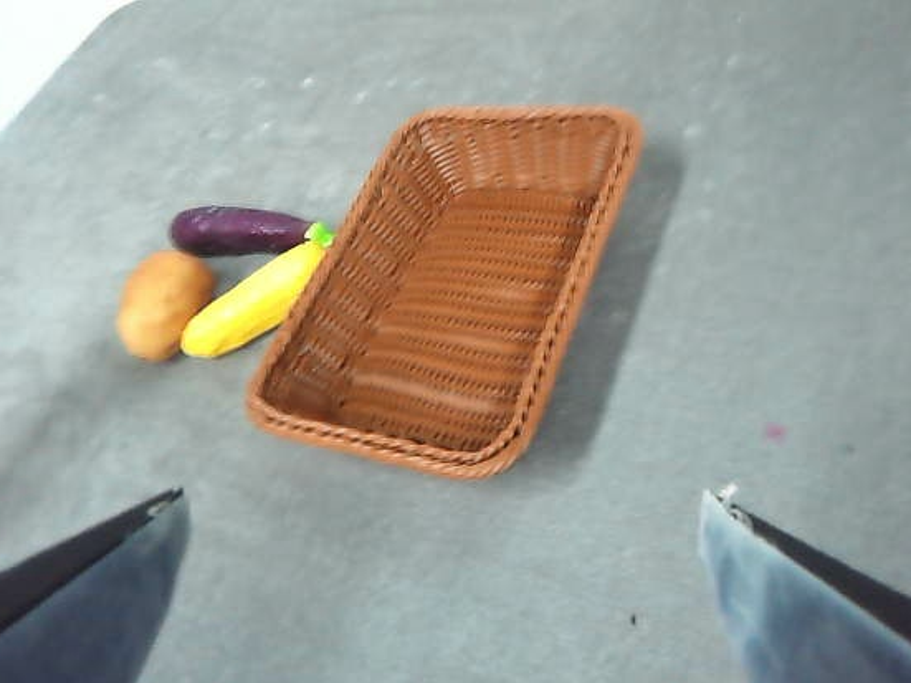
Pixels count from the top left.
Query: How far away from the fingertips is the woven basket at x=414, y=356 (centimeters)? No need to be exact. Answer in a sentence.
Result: Right now, the woven basket at x=414, y=356 is 38 cm from the gripper tips.
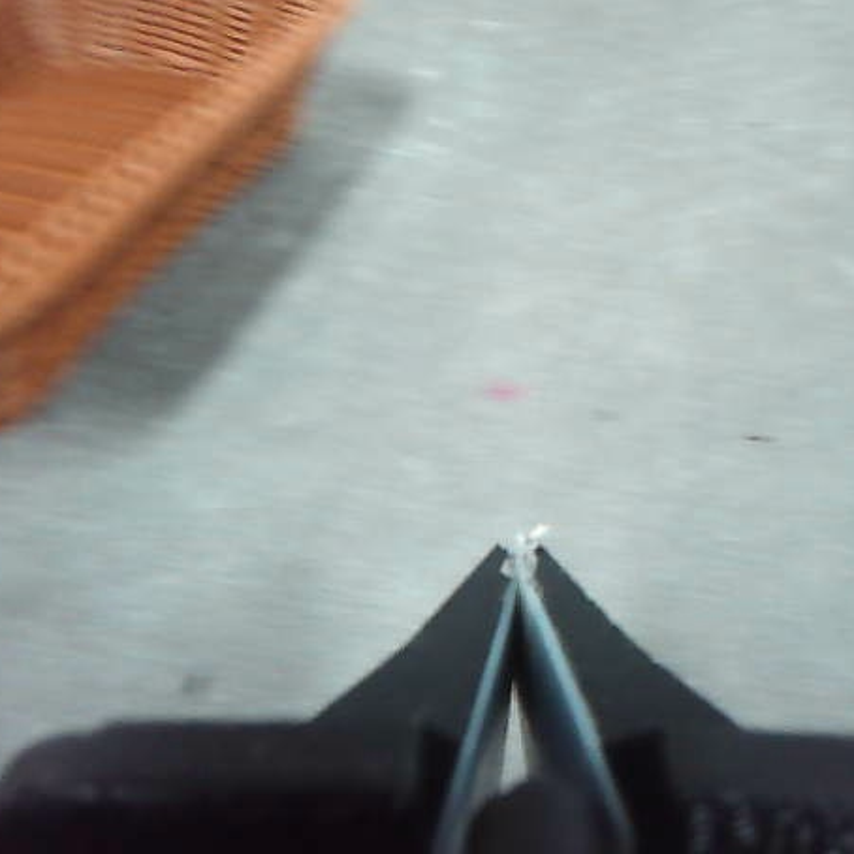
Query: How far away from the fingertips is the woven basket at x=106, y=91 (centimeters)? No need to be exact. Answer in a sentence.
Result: Right now, the woven basket at x=106, y=91 is 38 cm from the gripper tips.
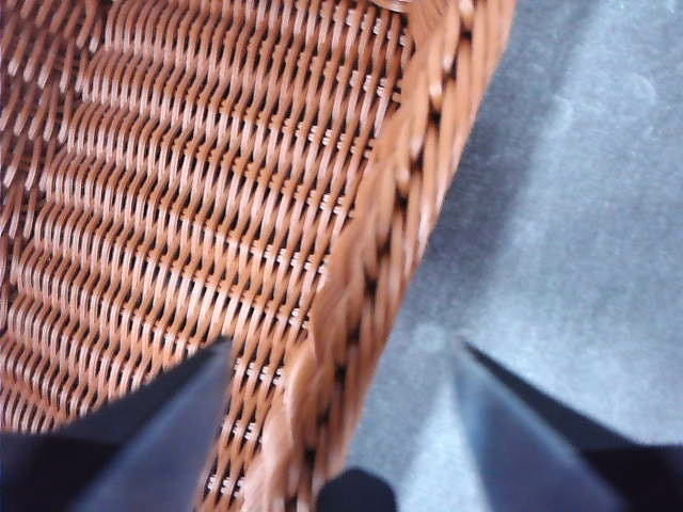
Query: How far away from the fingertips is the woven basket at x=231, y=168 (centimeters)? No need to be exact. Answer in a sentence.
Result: Right now, the woven basket at x=231, y=168 is 9 cm from the gripper tips.
